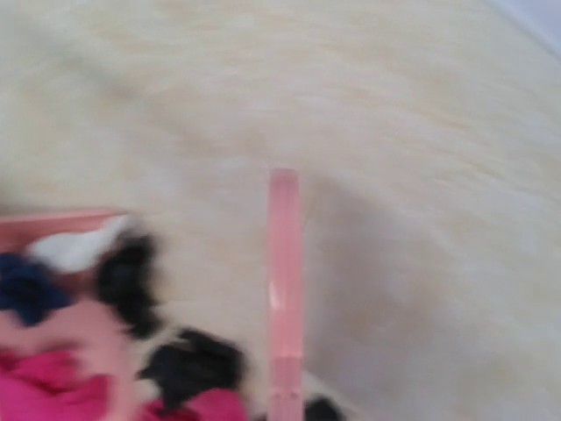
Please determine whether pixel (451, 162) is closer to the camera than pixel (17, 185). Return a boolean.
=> False
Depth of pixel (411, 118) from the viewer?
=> About 14.5 inches
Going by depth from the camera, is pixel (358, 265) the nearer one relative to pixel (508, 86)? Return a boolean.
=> True
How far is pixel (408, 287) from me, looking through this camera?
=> About 12.2 inches
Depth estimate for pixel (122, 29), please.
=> About 12.9 inches
